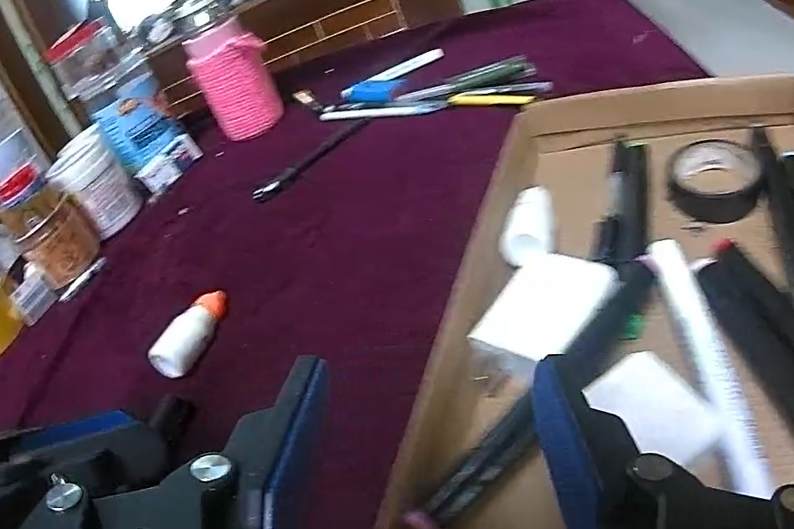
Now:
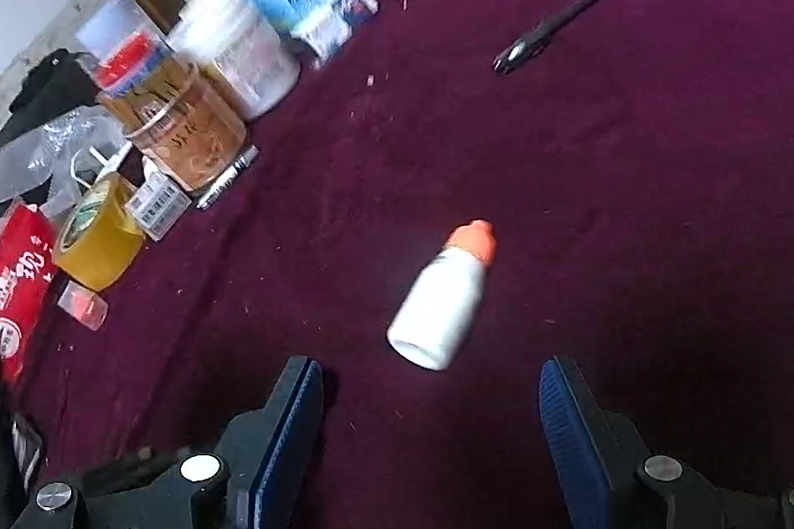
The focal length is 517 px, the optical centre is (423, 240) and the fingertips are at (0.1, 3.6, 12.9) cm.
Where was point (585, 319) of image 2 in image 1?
[266, 342]
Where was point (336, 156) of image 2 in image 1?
[151, 263]
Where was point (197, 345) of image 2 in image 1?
[50, 389]
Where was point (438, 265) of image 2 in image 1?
[183, 316]
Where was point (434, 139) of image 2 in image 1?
[211, 246]
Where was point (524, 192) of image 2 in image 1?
[252, 274]
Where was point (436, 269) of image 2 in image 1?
[181, 318]
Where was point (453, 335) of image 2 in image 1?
[186, 354]
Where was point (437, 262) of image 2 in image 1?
[183, 314]
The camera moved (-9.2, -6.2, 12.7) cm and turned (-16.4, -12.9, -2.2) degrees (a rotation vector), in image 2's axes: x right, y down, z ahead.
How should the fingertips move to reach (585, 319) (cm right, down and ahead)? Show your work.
In image 1: (266, 342)
Lens distortion: too large to triangulate
Depth ≈ 20.0 cm
Right of the camera ≈ 6.6 cm
Down from the camera ≈ 3.2 cm
Offset = (right, down, depth) - fingertips = (6.6, 3.2, 20.0) - (0.1, 3.6, 12.9) = (6.5, -0.4, 7.1) cm
If I closed now, would that point be between the fingertips? no
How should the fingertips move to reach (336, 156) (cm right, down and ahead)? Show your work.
In image 1: (151, 263)
Lens distortion: too large to triangulate
Depth ≈ 34.5 cm
Right of the camera = (x - centre x) × depth / focal length = (336 - 423) × 34.5 / 517 = -5.8 cm
Down from the camera = (y - centre y) × depth / focal length = (156 - 240) × 34.5 / 517 = -5.6 cm
Offset = (right, down, depth) - fingertips = (-5.8, -5.6, 34.5) - (0.1, 3.6, 12.9) = (-5.9, -9.2, 21.6) cm
If I closed now, would that point be between the fingertips? no
